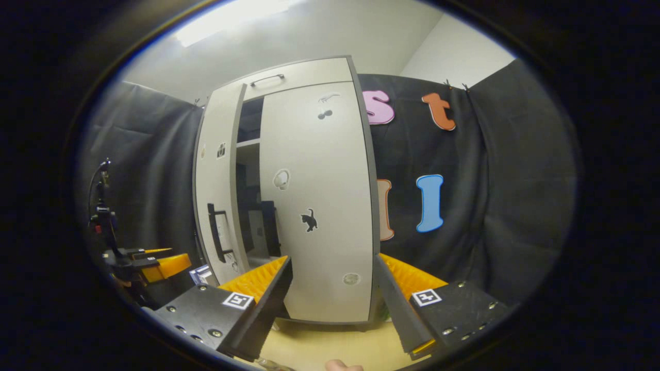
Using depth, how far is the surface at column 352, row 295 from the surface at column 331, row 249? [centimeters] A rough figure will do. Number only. 17
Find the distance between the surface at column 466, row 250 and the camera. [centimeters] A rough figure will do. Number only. 66
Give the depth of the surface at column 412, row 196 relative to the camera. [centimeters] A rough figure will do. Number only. 70
